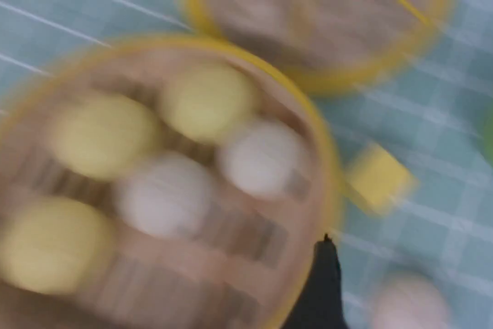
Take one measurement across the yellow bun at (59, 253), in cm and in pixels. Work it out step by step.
Actual size ≈ 5.1 cm
Edge pixels: (20, 210), (83, 280)
Size in the image = sqrt((83 - 20)^2 + (280 - 210)^2) = 94 px
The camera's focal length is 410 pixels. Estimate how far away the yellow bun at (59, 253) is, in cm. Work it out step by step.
Depth = focal length * actual size / size in the image = 410 * 5.1 / 94 = 22.2 cm
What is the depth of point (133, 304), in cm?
24.5
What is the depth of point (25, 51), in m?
0.30
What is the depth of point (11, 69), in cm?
30.3
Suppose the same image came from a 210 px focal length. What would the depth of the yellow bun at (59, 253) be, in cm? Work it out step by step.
Depth = focal length * actual size / size in the image = 210 * 5.1 / 94 = 11.4 cm
